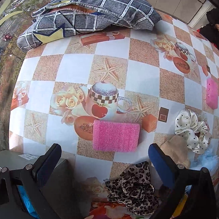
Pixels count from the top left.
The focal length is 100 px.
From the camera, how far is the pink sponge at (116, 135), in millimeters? 146 mm.
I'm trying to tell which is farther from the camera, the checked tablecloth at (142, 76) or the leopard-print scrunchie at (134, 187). The checked tablecloth.
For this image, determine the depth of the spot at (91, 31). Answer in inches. 6.7 in.
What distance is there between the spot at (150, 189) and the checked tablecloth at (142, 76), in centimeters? 20.7 cm.
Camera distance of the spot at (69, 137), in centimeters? 16.6 cm.
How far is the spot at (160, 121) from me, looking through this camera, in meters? 0.169 m.
